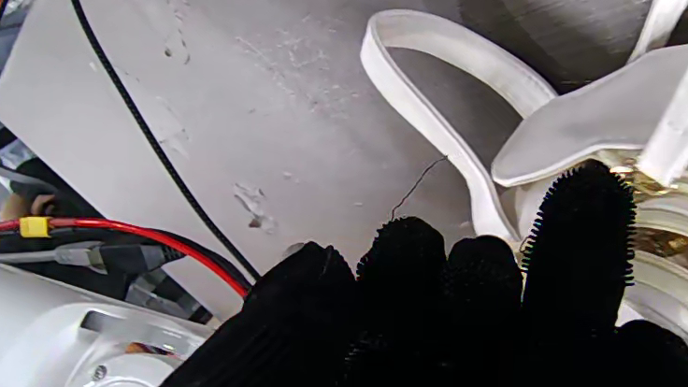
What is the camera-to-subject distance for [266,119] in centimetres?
40.3

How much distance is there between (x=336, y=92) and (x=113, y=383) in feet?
0.682

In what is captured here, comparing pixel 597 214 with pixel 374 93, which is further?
pixel 374 93

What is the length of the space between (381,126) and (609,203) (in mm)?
228

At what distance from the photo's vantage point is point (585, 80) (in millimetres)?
220

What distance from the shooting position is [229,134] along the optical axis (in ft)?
1.490

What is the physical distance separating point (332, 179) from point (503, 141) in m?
0.170

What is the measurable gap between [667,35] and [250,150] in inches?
13.16

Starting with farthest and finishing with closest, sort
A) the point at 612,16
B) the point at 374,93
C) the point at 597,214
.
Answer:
the point at 374,93
the point at 612,16
the point at 597,214

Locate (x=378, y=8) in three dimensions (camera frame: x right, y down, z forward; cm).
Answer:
(1.8, -9.1, 26.6)

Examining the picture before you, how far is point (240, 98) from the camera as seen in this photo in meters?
0.405

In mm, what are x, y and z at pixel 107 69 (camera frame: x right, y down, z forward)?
(-206, -106, 477)

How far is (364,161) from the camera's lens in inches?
14.36

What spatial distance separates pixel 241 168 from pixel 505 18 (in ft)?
1.038

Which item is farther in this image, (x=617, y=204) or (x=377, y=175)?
(x=377, y=175)

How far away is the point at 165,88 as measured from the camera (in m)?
0.454

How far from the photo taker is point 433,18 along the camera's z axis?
0.734 ft

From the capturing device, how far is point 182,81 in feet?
1.423

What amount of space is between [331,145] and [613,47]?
0.209 metres

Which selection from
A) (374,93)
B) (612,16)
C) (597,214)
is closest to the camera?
(597,214)

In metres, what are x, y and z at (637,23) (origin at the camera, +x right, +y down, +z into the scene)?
(0.111, -0.064, 0.192)

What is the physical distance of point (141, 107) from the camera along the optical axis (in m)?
0.501
